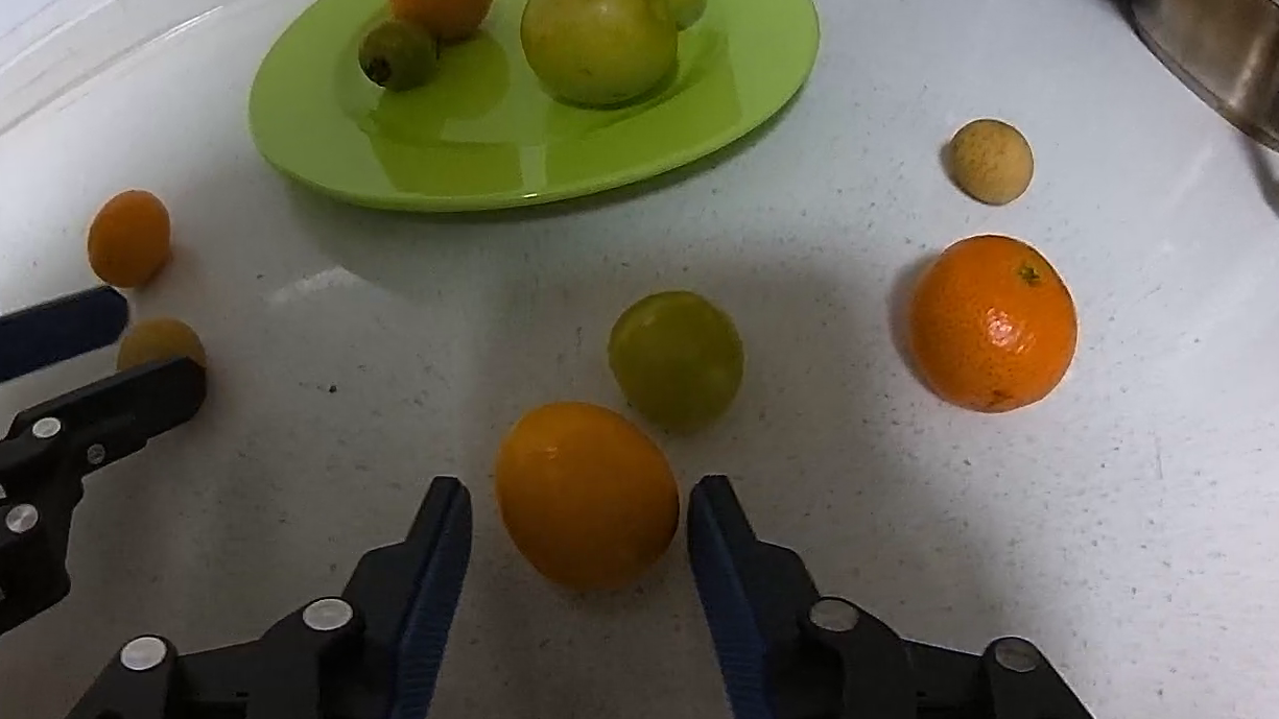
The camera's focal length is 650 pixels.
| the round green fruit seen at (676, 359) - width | 2.8 centimetres |
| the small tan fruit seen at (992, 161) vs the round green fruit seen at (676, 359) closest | the round green fruit |
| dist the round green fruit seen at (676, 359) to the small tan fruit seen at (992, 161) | 12.2 centimetres |
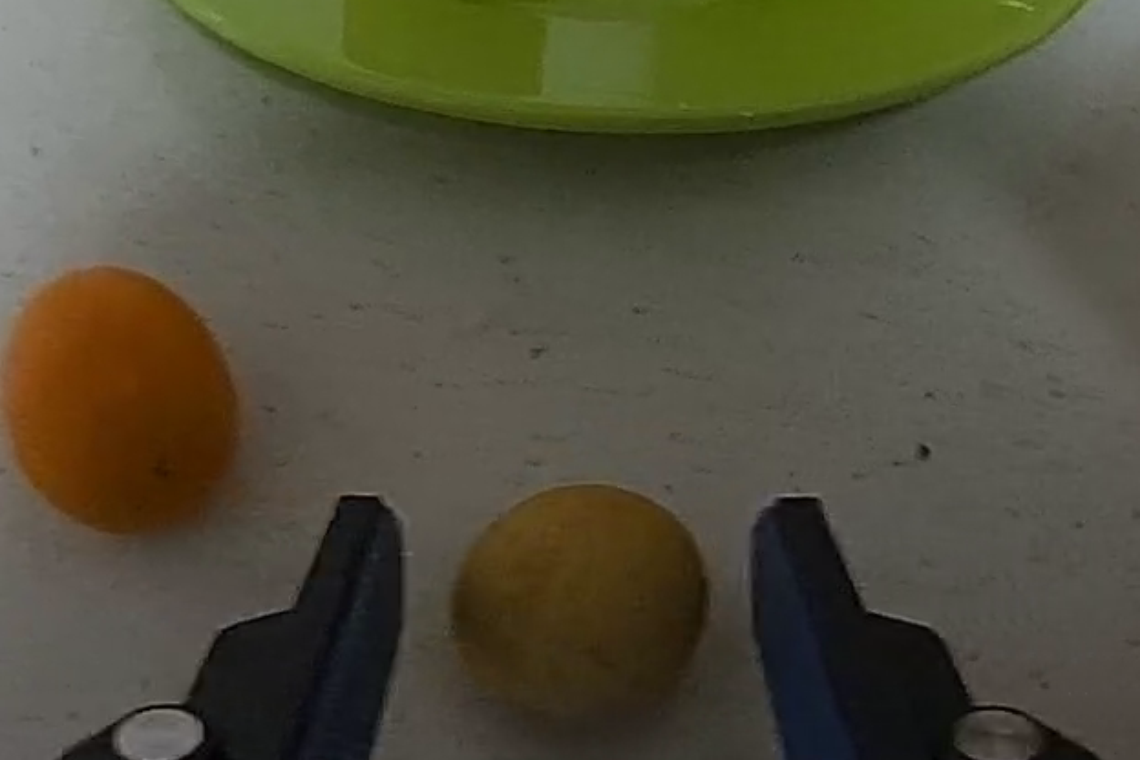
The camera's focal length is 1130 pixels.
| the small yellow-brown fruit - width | 2.9 centimetres |
